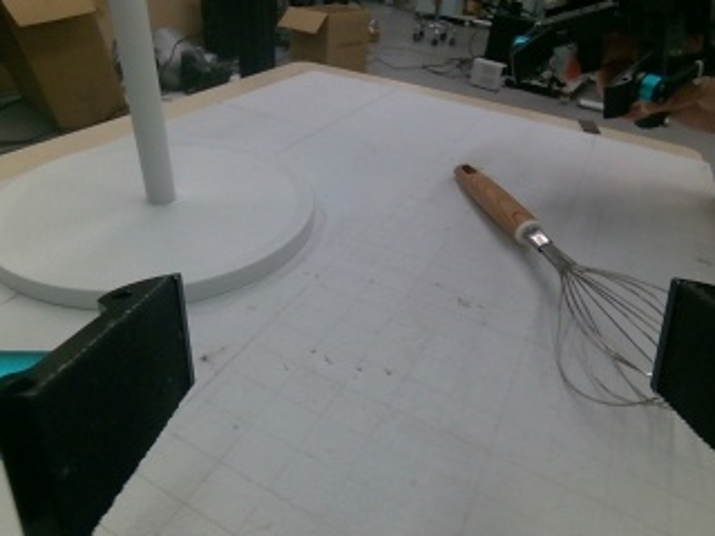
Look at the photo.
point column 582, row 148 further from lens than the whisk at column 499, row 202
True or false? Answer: true
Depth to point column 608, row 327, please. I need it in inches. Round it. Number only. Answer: 11
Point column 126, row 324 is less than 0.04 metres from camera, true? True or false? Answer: false
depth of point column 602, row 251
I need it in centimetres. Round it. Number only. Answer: 35
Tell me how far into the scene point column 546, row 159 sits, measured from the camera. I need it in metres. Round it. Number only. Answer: 0.48
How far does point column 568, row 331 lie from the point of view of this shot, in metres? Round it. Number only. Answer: 0.27
